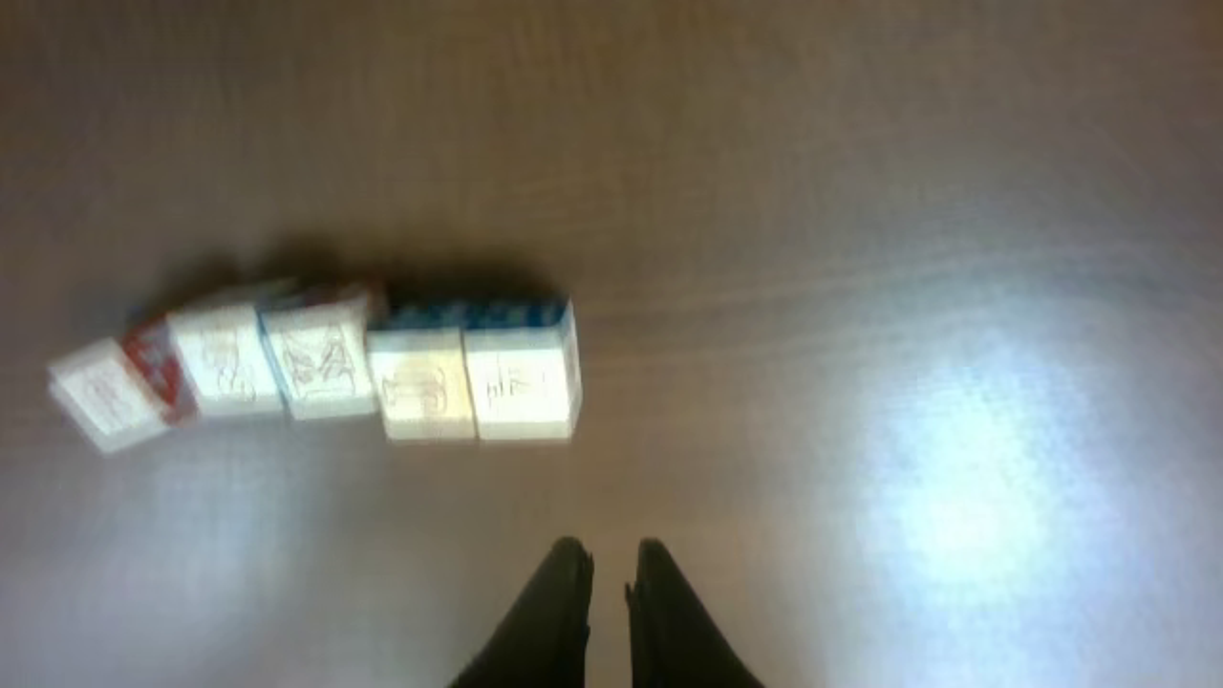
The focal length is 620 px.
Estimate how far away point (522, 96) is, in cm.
17.9
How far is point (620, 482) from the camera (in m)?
0.23
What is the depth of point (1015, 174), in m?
0.17
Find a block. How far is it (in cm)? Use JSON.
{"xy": [417, 369], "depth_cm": 18.0}
